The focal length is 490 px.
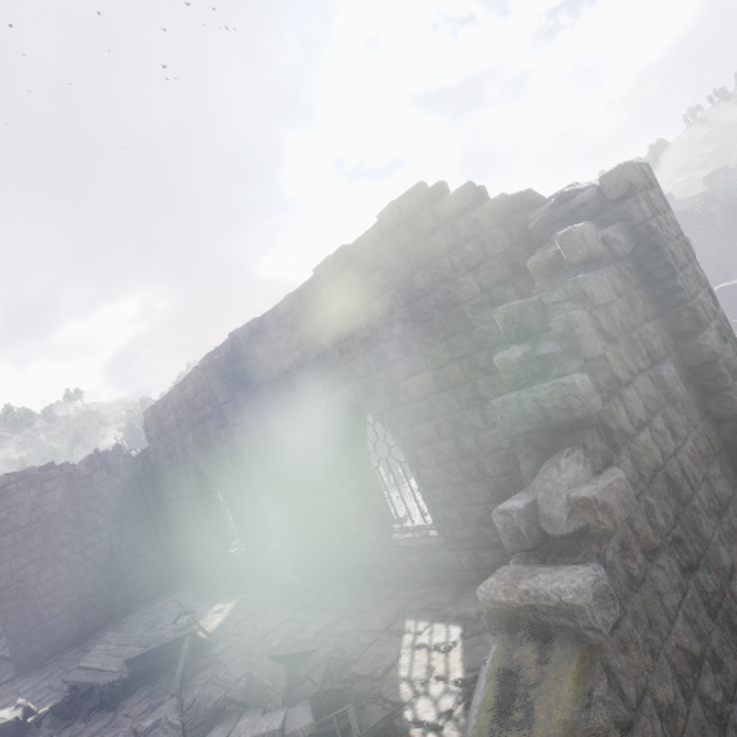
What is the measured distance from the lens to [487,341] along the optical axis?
8081mm

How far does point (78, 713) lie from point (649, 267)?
1454cm

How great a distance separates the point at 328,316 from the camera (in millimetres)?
10233

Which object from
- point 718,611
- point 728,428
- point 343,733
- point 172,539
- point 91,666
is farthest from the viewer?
point 172,539

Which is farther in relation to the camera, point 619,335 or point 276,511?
point 276,511

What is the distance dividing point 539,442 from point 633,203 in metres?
3.44

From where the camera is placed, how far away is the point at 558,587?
3411mm

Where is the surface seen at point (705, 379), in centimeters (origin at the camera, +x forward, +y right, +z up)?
(612, 392, -12)

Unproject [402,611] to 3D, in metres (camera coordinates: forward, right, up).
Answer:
(9.59, 0.61, -4.68)

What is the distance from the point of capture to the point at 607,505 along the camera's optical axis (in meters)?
3.92

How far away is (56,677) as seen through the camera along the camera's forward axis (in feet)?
46.1

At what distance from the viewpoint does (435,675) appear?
730 cm

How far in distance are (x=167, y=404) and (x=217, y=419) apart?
3097 mm

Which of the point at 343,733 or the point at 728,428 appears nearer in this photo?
the point at 728,428

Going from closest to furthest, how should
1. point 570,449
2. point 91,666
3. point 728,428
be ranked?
point 570,449 → point 728,428 → point 91,666

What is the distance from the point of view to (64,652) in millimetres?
16050

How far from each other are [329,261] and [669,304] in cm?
579

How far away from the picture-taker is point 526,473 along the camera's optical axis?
4.59 m

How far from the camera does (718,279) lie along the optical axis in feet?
209

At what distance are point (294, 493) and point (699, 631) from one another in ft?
32.1

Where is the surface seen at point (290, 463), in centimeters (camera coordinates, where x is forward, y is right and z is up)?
(1261, -209, -246)

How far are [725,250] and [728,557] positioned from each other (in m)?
71.7

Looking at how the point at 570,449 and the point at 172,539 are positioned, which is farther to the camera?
the point at 172,539
